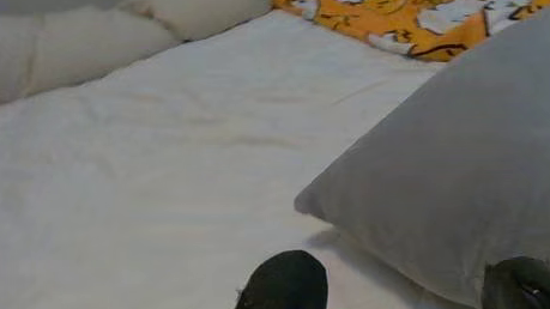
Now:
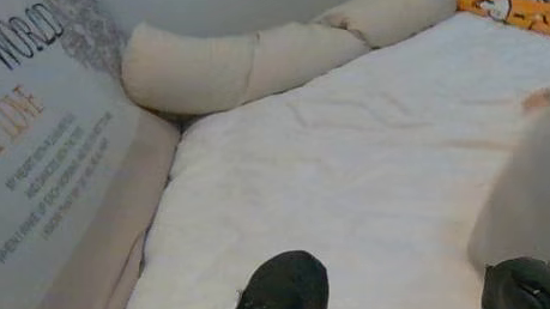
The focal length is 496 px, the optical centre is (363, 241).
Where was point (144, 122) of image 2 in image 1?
out of view
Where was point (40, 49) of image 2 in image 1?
out of view
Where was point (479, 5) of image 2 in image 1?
[292, 3]
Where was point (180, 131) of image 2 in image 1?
out of view
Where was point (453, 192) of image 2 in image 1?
[235, 190]
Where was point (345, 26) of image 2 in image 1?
[152, 15]
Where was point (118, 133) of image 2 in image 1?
out of view
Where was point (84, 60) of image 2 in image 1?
out of view
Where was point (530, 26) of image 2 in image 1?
[334, 27]
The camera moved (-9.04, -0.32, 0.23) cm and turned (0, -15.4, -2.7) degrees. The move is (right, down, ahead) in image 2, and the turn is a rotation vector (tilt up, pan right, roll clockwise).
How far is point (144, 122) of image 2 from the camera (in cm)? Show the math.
Same point in image 1: out of view, so can't triangulate
Estimated depth ≈ 93.6 cm
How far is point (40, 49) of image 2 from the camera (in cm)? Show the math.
Same point in image 1: out of view, so can't triangulate
Estimated depth ≈ 75.0 cm
